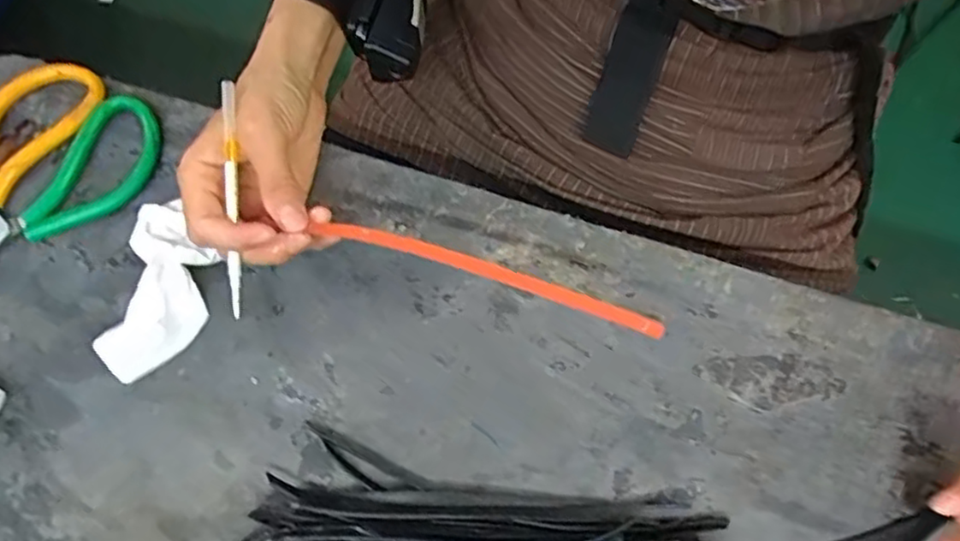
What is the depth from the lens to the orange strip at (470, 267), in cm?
35.2
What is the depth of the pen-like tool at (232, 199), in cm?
35.8
